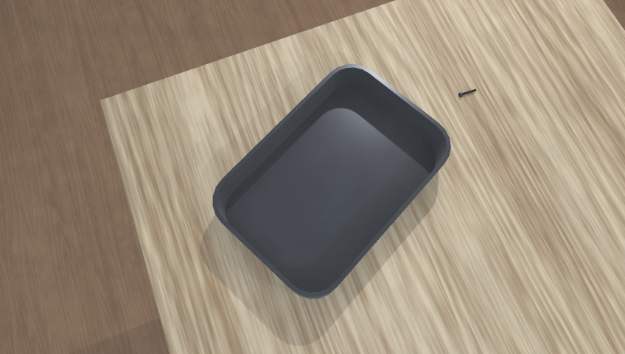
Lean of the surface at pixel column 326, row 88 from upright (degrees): 0
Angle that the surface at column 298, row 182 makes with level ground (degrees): 0
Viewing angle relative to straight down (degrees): 17
